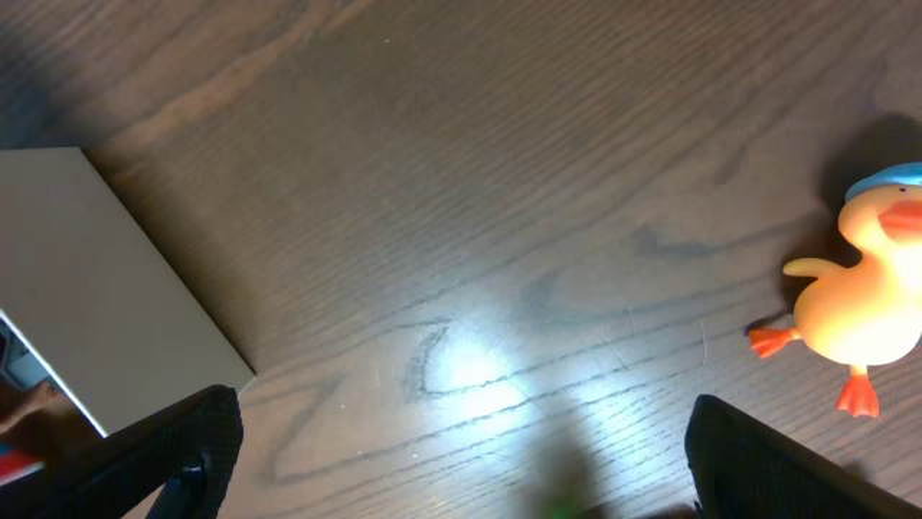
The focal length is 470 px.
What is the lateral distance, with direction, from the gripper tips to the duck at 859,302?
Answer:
right by 7.7in
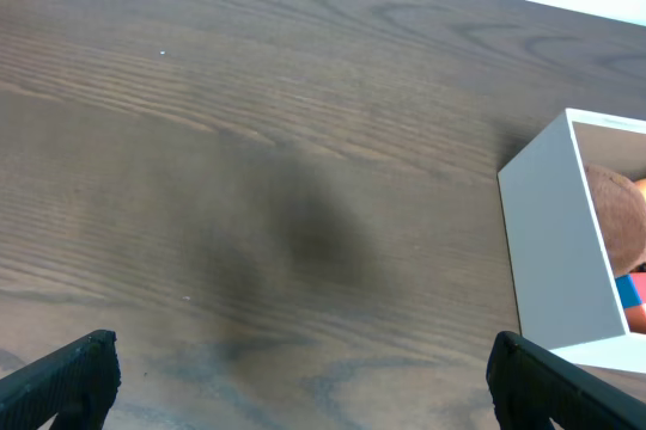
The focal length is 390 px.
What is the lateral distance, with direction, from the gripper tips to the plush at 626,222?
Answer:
right by 10.0in
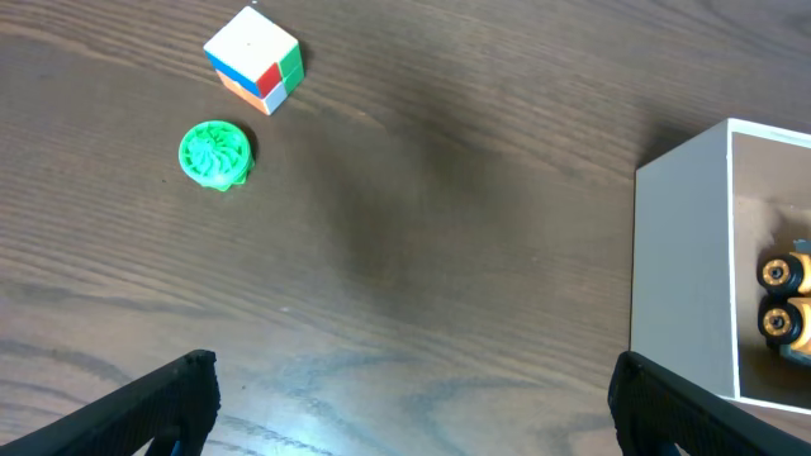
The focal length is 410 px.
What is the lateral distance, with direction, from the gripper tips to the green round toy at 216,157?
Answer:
left by 5.8in
